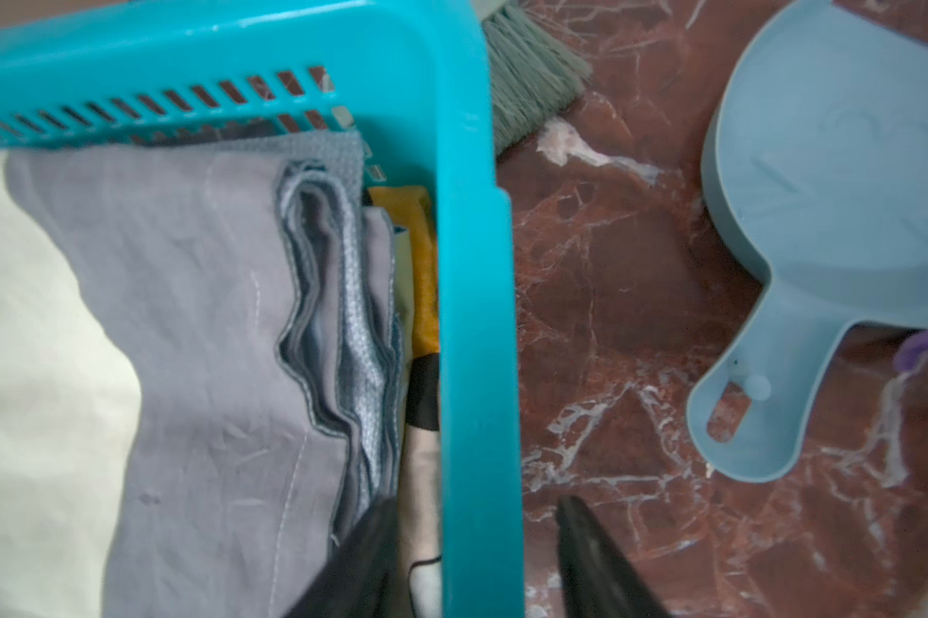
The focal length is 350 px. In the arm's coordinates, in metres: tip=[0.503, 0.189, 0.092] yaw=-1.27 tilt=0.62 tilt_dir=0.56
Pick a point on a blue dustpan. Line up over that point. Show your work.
Blue dustpan: at (848, 186)
Going straight down, the gripper lands at: (479, 508)
Gap right in the picture ≈ 0.155 m
Gap up in the picture ≈ 0.113 m
Picture right, in the arm's axes = (cos(yaw), sin(yaw)) = (cos(-1.27), sin(-1.27)) = (0.296, -0.955)
Picture up, in the arm's axes = (-sin(yaw), cos(yaw)) = (0.955, 0.296)
Move = gap right × picture right + gap up × picture up = 0.155 × (0.296, -0.955) + 0.113 × (0.955, 0.296) = (0.154, -0.115) m
Target = tip + move = (0.503, 0.189) + (0.154, -0.115) = (0.657, 0.074) m
Distance to move = √(0.154² + (-0.115)²) = 0.192 m
Lined up to begin with (within 0.02 m)? 0.192 ≥ 0.02, so no
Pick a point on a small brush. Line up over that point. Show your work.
Small brush: at (526, 70)
Going straight down, the gripper lands at: (479, 508)
Gap right in the picture ≈ 0.011 m
Gap up in the picture ≈ 0.180 m
Picture right, in the arm's axes = (cos(yaw), sin(yaw)) = (cos(-1.27), sin(-1.27)) = (0.296, -0.955)
Picture up, in the arm's axes = (-sin(yaw), cos(yaw)) = (0.955, 0.296)
Move = gap right × picture right + gap up × picture up = 0.011 × (0.296, -0.955) + 0.180 × (0.955, 0.296) = (0.175, 0.043) m
Target = tip + move = (0.503, 0.189) + (0.175, 0.043) = (0.678, 0.232) m
Distance to move = √(0.175² + 0.043²) = 0.180 m
Lined up to begin with (within 0.02 m)? 0.180 ≥ 0.02, so no
